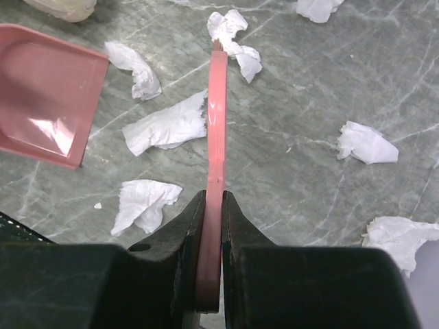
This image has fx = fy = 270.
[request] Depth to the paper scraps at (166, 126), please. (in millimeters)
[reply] about 331 millimeters
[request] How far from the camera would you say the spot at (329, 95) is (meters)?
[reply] about 0.367 meters
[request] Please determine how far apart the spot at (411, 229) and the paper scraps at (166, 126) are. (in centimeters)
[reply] about 38.2 centimeters
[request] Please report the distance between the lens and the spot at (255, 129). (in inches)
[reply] about 14.2 inches
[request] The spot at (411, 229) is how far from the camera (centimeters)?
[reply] about 39.4 centimeters
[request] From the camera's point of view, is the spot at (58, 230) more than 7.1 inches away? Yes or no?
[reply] yes
